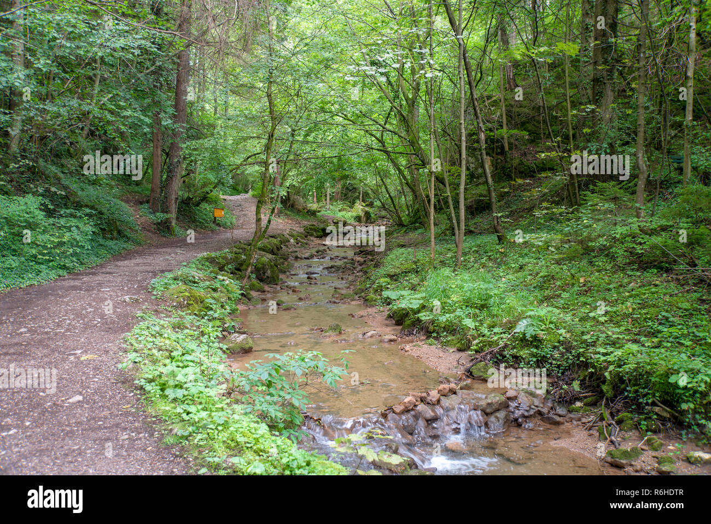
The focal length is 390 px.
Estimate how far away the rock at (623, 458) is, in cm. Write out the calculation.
Endpoints: (604, 457), (642, 453)
Physical span: about 37.3 cm
Span in the image = sqrt((642 - 604)^2 + (457 - 453)^2) = 38 px
Distance from the camera = focal length * physical span / span in the image = 390 * 37.3 / 38 = 382.8 cm
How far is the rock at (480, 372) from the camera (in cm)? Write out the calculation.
Endpoints: (471, 367), (491, 367)
Physical span: about 30.2 cm
Span in the image = 491 - 471 = 20 px
Distance from the camera = focal length * physical span / span in the image = 390 * 30.2 / 20 = 588.9 cm
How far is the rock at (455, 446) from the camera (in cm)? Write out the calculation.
Endpoints: (444, 446), (466, 447)
Physical span: about 24.5 cm
Span in the image = sqrt((466 - 444)^2 + (447 - 446)^2) = 22 px
Distance from the camera = focal length * physical span / span in the image = 390 * 24.5 / 22 = 434.3 cm
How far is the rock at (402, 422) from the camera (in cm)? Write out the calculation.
Endpoints: (386, 419), (418, 419)
Physical span: about 39.4 cm
Span in the image = 418 - 386 = 32 px
Distance from the camera = focal length * physical span / span in the image = 390 * 39.4 / 32 = 480.2 cm
